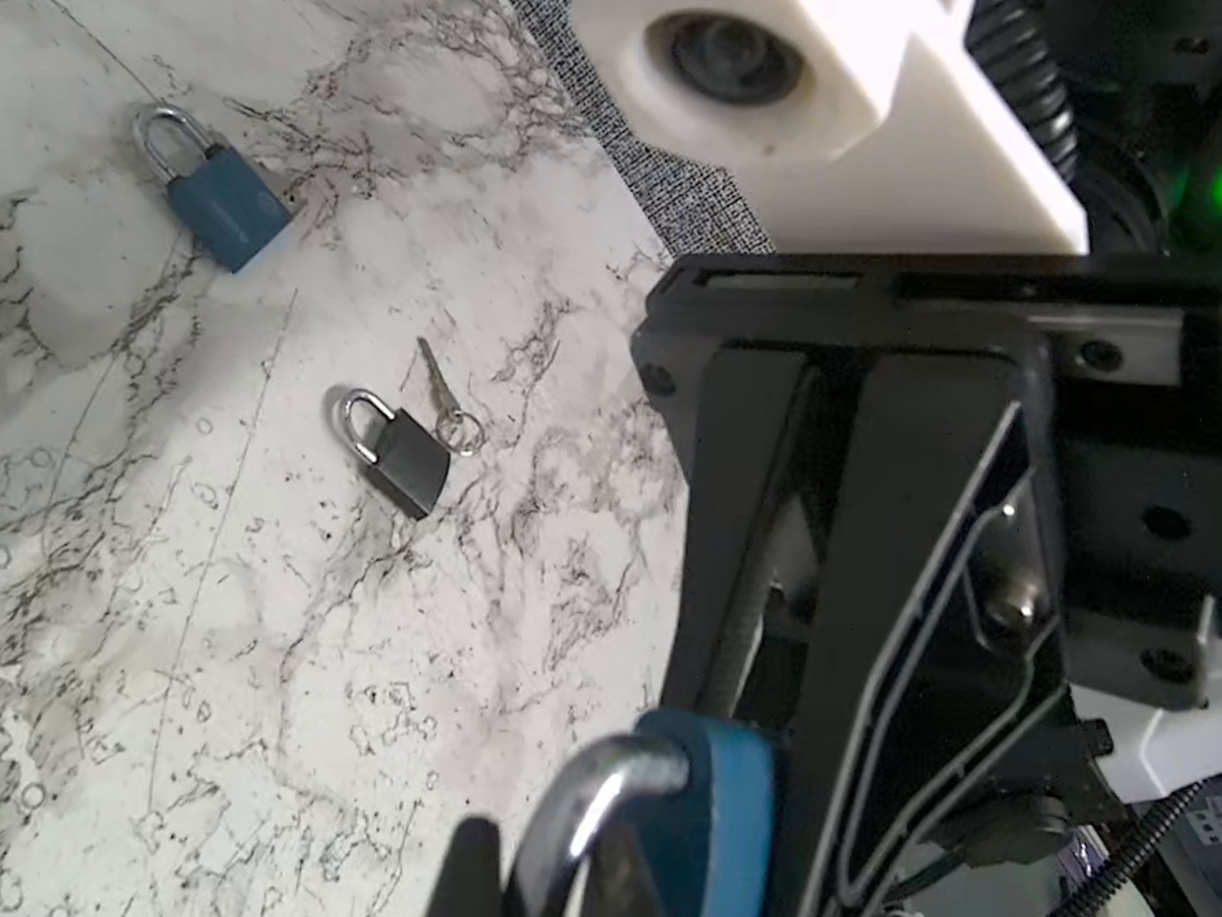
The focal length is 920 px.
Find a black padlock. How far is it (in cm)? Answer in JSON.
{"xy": [400, 461], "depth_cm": 34.7}
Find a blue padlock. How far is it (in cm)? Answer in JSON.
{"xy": [216, 199], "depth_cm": 32.8}
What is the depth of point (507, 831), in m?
0.33
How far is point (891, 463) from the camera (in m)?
0.13
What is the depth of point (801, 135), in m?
0.12
